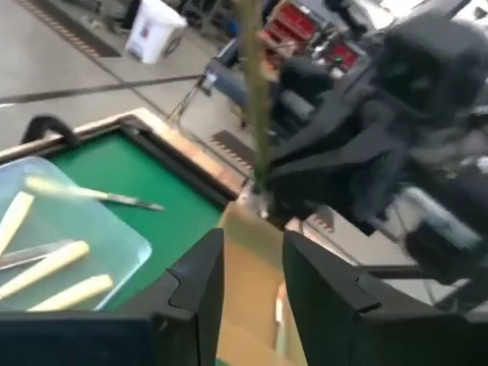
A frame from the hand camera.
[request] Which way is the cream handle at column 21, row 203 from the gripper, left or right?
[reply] left
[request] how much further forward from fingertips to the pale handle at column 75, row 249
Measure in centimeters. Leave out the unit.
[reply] 24.6
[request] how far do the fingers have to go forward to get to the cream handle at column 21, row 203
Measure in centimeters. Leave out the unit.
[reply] 26.4
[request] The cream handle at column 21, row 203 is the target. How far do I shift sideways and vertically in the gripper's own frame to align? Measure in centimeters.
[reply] left by 25.4; down by 9.8
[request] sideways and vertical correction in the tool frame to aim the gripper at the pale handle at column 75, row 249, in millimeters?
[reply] left by 189; down by 150
